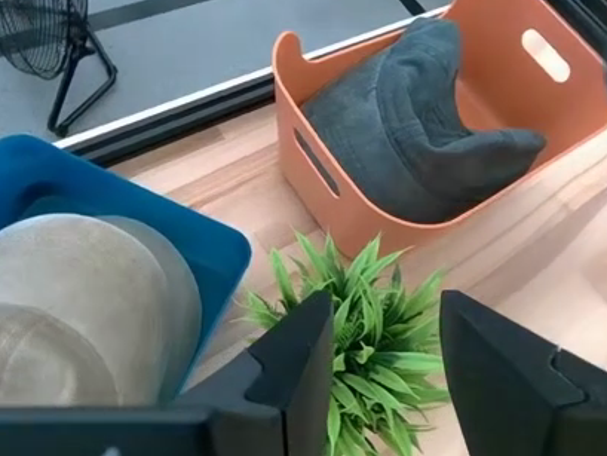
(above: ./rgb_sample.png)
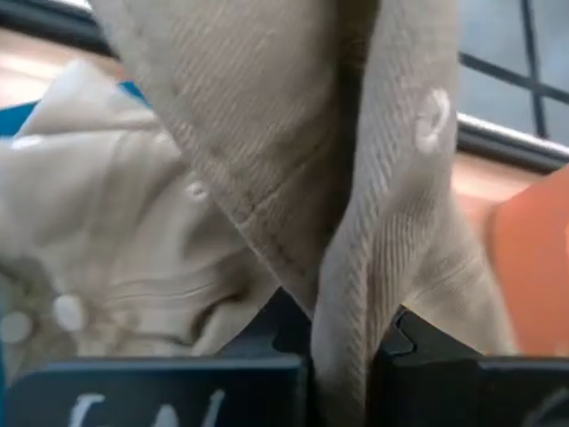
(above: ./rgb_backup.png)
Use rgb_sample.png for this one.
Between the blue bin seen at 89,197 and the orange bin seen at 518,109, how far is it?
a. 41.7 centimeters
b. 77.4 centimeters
a
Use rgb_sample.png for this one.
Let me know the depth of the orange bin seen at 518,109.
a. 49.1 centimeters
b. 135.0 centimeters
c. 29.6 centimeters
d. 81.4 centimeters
a
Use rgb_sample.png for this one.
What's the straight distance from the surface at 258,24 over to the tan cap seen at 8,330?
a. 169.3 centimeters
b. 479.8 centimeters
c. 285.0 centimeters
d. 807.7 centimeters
a
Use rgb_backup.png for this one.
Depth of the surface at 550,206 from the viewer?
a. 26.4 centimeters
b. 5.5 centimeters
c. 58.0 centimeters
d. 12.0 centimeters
a
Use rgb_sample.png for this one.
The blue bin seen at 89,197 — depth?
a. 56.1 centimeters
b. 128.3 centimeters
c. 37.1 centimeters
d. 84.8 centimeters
c
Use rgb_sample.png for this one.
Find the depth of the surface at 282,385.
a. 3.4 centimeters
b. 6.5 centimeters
b
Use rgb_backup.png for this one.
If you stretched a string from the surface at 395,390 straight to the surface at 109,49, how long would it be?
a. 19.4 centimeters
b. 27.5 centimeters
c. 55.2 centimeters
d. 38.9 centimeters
b
